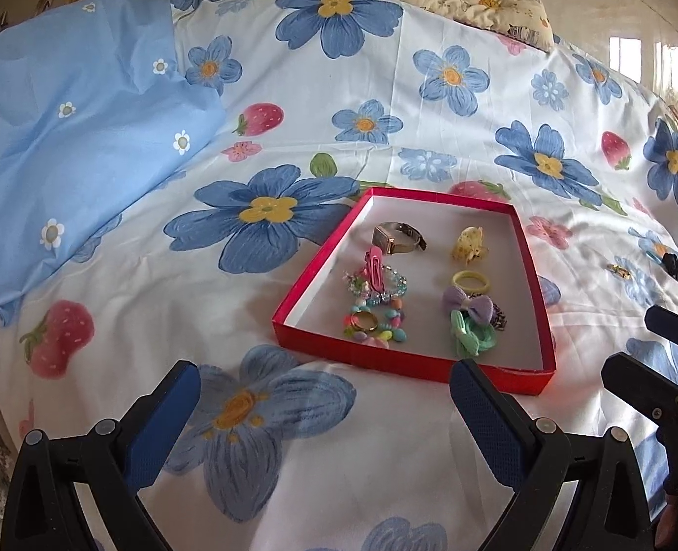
* **dist the white cotton bedsheet located at (320, 100) to the pink hair clip located at (375, 269):** 48.2 centimetres
* **viewer distance to the pink hair clip located at (375, 269):** 29.9 centimetres
* **closer to camera (the white cotton bedsheet located at (320, 100) vs the shallow red cardboard tray located at (536, 283)):** The shallow red cardboard tray
* **nearer to lens (the surface at (323, 96) / the mint green scrunchie located at (473, 337)):** The mint green scrunchie located at (473, 337)
* **additional distance the surface at (503, 168) beyond the surface at (309, 266):** 23.6 centimetres
* **farther item, the surface at (253, 189) vs the surface at (430, 503):** The surface at (253, 189)
* **true distance the mint green scrunchie located at (473, 337) to the shallow red cardboard tray located at (536, 283):** 9.3 centimetres
* **depth of the surface at (500, 328):** 23.3 centimetres
